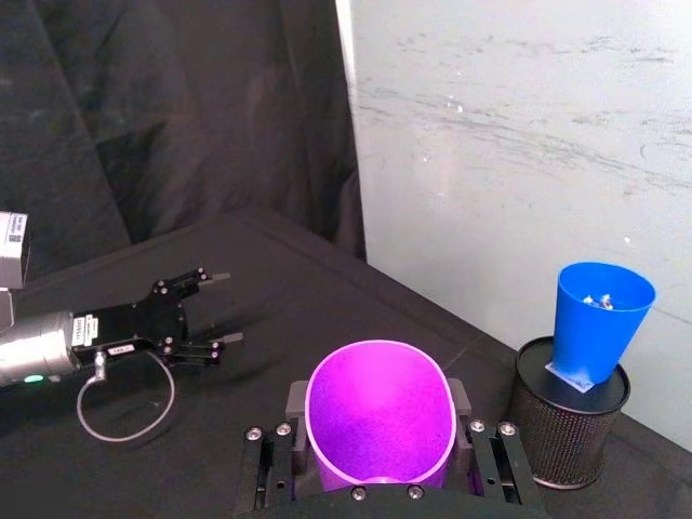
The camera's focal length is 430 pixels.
[request] Measure the blue cup at pixel 601,315 for me, longest side.
[A] 5 cm
[B] 18 cm
[C] 10 cm
[reply] C
